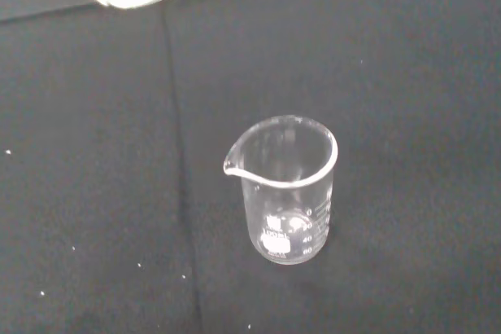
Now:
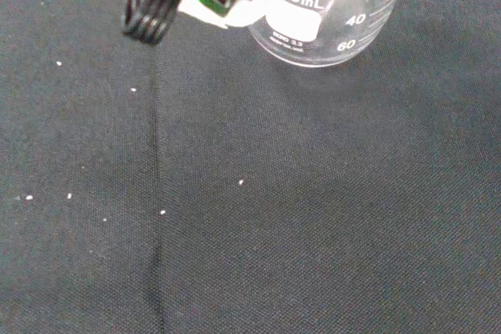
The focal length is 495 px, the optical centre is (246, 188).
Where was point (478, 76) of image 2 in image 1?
[381, 252]
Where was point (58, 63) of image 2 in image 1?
[139, 265]
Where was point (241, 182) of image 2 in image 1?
[249, 326]
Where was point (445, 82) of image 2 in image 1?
[362, 257]
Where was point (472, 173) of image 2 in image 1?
[381, 311]
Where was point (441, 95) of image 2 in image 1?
[360, 266]
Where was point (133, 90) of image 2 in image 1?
[183, 276]
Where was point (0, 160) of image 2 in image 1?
[110, 326]
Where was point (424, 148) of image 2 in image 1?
[353, 298]
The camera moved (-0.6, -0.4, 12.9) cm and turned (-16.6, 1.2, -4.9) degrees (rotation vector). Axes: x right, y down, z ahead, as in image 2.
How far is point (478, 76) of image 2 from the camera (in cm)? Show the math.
In image 1: (381, 252)
Lens distortion: small
Corrected for the turn = (381, 252) rotated by (16.6, -1.2, 4.9) degrees = (370, 119)
Parallax in x = 370 - 478 = -108 px
Pixels from centre = 370 - 246 = 124 px
Depth = (focal length * move right - pixels from centre * move ahead) / parallax = (495 * (-0.6) - 124 * 12.9) / (-108) = (-297 - 1599.6) / (-108) = -1896.6 / (-108) = 17.6 cm
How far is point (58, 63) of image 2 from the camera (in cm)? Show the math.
In image 1: (139, 265)
Lens distortion: small
Corrected for the turn = (139, 265) rotated by (16.6, -1.2, 4.9) degrees = (128, 111)
Parallax in x = 128 - 58 = 70 px
Pixels from centre = 128 - 246 = -118 px
Depth = (focal length * move right - pixels from centre * move ahead) / parallax = (495 * (-0.6) - (-118) * 12.9) / 70 = (-297 - (-1522.2)) / 70 = 1225.2 / 70 = 17.5 cm
